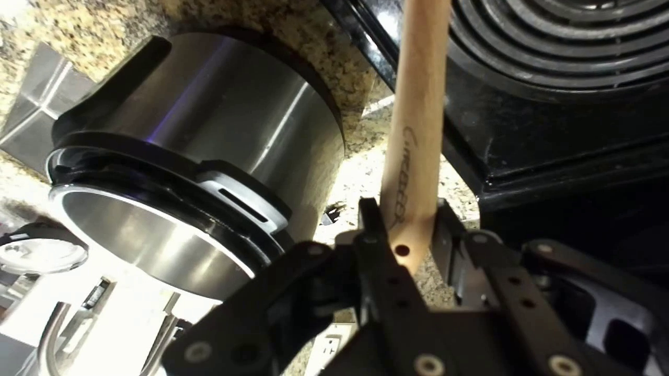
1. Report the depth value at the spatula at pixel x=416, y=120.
161 mm from the camera.
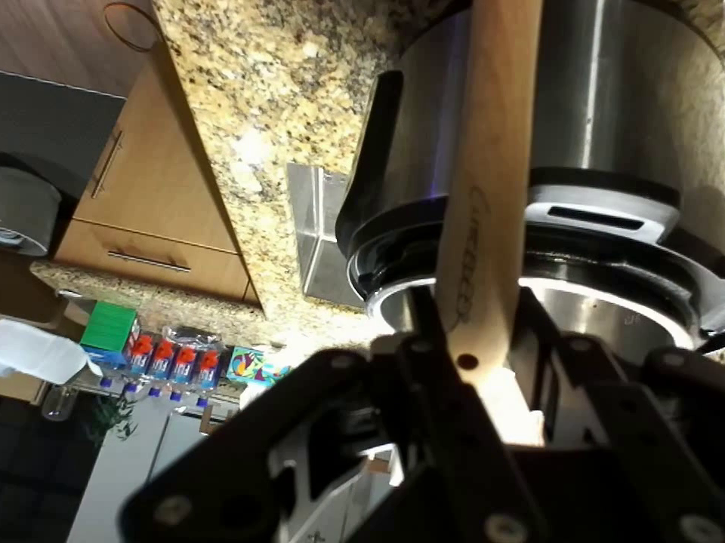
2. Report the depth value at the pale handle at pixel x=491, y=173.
158 mm from the camera.
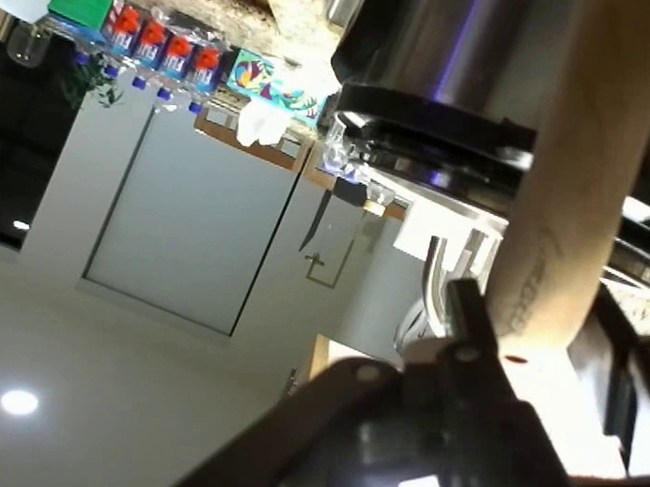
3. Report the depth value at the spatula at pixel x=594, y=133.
135 mm from the camera.
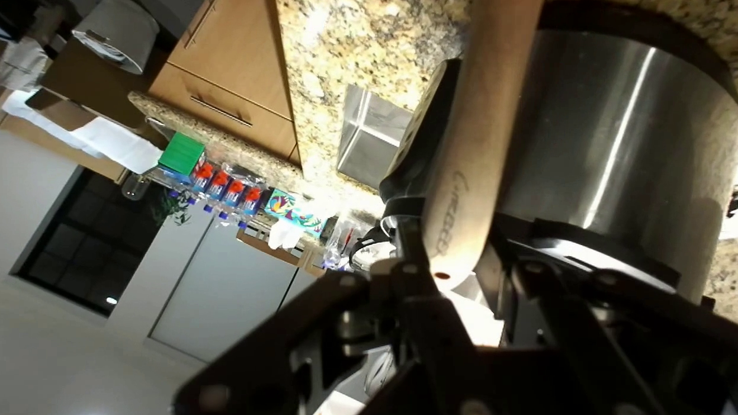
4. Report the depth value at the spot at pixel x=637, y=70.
268 mm from the camera.
